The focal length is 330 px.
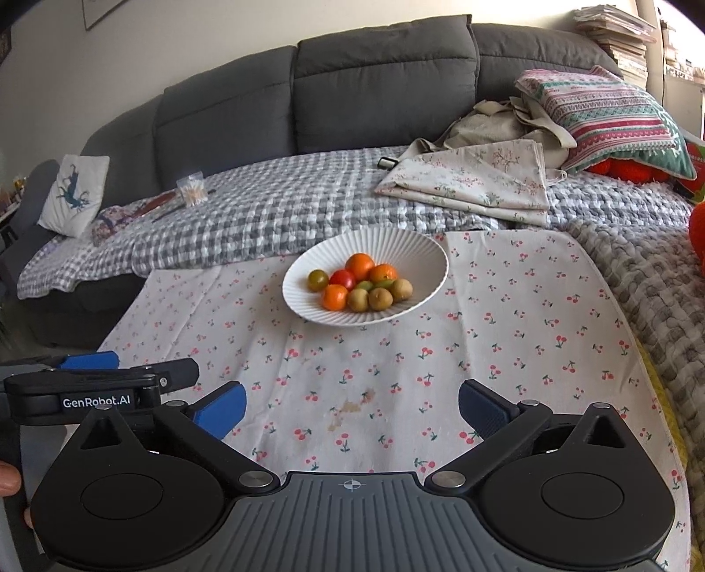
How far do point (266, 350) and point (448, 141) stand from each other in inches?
25.14

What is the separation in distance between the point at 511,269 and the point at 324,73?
882 millimetres

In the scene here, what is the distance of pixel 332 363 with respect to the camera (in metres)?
0.364

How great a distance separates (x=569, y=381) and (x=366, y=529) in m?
0.313

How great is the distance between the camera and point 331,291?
39.4 centimetres

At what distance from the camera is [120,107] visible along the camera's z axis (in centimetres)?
109.5

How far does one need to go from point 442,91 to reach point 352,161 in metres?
0.351

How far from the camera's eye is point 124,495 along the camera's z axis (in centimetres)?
4.3

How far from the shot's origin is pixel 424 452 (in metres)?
0.259

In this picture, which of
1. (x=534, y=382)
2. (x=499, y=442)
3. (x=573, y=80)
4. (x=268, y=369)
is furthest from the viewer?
(x=573, y=80)

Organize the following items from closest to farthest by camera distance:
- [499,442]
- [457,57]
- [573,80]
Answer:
[499,442] → [573,80] → [457,57]

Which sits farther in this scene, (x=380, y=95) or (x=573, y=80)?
(x=380, y=95)

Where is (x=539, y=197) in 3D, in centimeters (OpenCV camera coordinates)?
(31.4, -18.1, 47.1)

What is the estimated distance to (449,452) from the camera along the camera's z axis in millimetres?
253

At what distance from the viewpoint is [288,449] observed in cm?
28.5

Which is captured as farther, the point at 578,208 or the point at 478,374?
the point at 578,208

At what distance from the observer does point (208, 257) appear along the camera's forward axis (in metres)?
0.587

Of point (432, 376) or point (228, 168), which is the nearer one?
point (432, 376)

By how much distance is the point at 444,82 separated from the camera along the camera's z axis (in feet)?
2.523

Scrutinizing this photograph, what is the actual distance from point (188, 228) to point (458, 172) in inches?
22.30

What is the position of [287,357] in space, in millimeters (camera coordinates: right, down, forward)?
(-78, 62, 382)

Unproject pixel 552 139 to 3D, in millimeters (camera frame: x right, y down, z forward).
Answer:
(399, -332, 509)

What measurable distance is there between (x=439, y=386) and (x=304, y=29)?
1.299 meters
